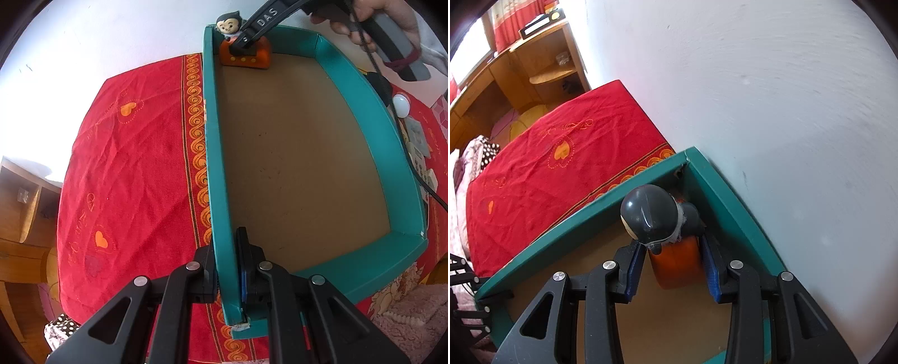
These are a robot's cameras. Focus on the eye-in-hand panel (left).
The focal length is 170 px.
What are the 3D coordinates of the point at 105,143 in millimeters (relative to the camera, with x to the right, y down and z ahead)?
(-173, -63, 196)

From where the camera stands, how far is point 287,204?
16.3 cm

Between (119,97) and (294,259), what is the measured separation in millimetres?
346

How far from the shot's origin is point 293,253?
0.147 metres

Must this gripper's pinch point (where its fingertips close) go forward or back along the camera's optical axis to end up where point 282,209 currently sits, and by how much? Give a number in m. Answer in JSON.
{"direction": "forward", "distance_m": 0.032}

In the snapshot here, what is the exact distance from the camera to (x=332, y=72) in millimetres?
199

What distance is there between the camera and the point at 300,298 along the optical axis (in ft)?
0.204

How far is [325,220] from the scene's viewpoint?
154 millimetres

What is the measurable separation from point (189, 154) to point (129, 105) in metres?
0.146

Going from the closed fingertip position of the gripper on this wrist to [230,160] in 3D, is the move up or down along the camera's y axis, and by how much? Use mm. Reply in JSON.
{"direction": "up", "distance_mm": 63}

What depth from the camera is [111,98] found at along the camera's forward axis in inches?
8.91

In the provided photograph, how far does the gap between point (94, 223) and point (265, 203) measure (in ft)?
0.651

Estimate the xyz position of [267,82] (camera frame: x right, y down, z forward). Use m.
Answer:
(0.062, -0.152, 0.210)

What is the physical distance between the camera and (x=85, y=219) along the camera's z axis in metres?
0.161

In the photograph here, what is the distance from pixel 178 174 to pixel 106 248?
123 mm

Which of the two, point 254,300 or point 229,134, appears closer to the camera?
point 254,300

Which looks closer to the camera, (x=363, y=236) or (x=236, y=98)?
(x=363, y=236)

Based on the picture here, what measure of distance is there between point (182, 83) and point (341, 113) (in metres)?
0.246

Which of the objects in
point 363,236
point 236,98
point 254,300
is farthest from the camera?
point 236,98

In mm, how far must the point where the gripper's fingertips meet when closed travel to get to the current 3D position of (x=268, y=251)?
51

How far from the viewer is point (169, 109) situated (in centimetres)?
20.9

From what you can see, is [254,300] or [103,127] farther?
[103,127]

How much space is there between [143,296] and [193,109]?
0.214m

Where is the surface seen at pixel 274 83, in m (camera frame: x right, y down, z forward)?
(0.072, -0.151, 0.209)

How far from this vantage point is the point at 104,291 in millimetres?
142

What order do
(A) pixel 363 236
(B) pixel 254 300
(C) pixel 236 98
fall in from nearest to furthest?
(B) pixel 254 300
(A) pixel 363 236
(C) pixel 236 98

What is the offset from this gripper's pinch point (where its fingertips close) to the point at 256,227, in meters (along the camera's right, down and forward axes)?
(0.030, 0.003, 0.027)
